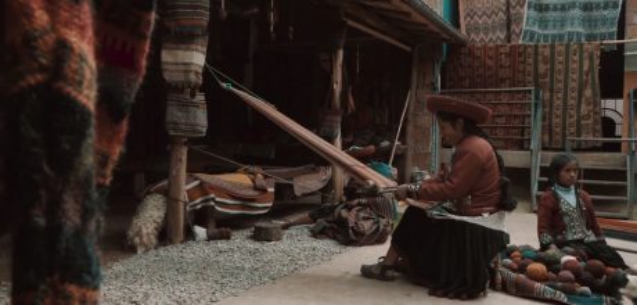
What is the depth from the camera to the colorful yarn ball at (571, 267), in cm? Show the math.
Edges: (563, 263), (581, 276)
True size parallel to the image plane ≈ 14.6 cm
Size in pixels = √((581 − 563)² + (276 − 263)²) = 22 px
Focal length ≈ 590 px
Distance = focal length × true size ÷ size in pixels = 590 × 14.6 ÷ 22 = 391.5 cm
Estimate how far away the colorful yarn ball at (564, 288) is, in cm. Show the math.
Edges: (547, 285), (577, 286)
True size parallel to the image plane ≈ 19.1 cm
Size in pixels = √((577 − 547)² + (286 − 285)²) = 30 px
Distance = focal length × true size ÷ size in pixels = 590 × 19.1 ÷ 30 = 375.6 cm
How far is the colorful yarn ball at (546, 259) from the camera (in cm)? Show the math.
Edges: (536, 256), (560, 262)
True size parallel to the image plane ≈ 17.1 cm
Size in pixels = √((560 − 536)² + (262 − 256)²) = 25 px
Distance = focal length × true size ÷ size in pixels = 590 × 17.1 ÷ 25 = 403.6 cm
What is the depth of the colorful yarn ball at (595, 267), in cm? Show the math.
Edges: (587, 261), (604, 274)
True size parallel to the image plane ≈ 14.5 cm
Size in pixels = √((604 − 587)² + (274 − 261)²) = 21 px
Distance = focal length × true size ÷ size in pixels = 590 × 14.5 ÷ 21 = 407.4 cm
